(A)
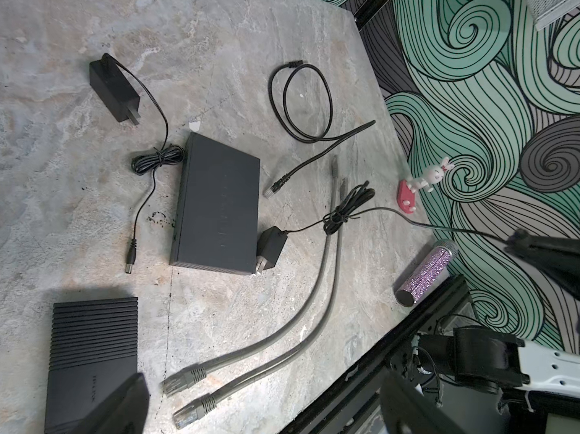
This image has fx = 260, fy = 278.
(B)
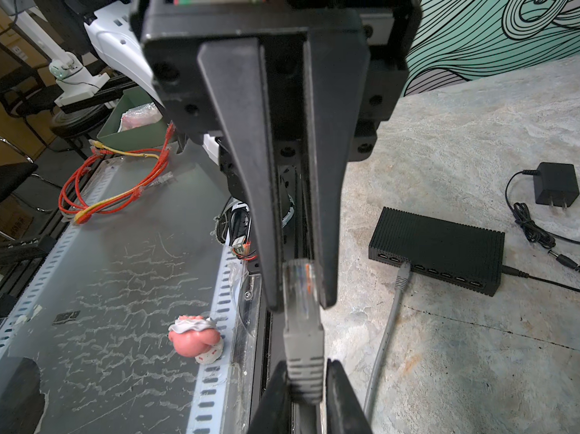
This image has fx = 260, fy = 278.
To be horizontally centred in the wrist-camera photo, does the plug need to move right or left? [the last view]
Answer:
left
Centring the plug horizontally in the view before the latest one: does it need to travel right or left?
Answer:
right
